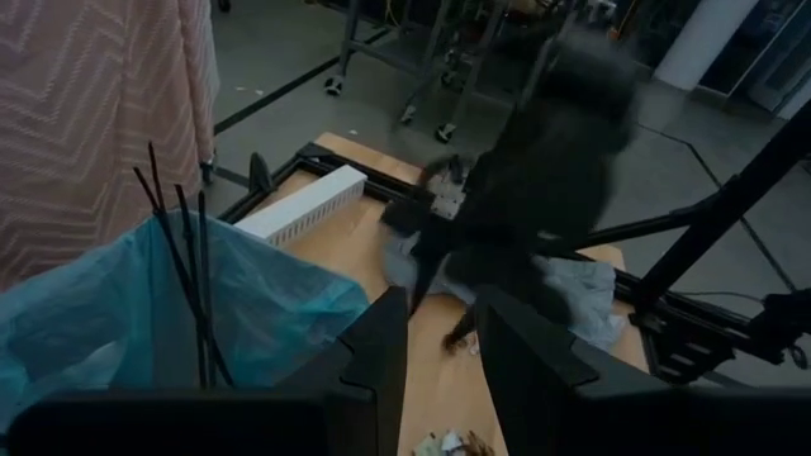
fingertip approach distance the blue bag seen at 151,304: 18.6 centimeters
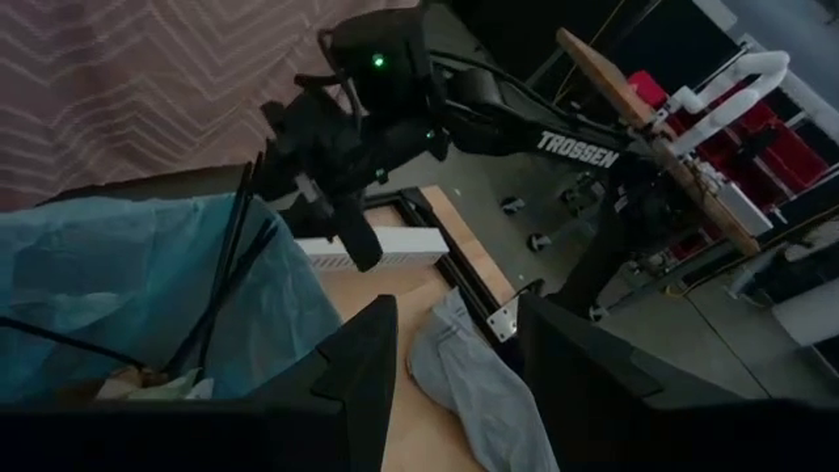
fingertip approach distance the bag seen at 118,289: 14.6 centimeters
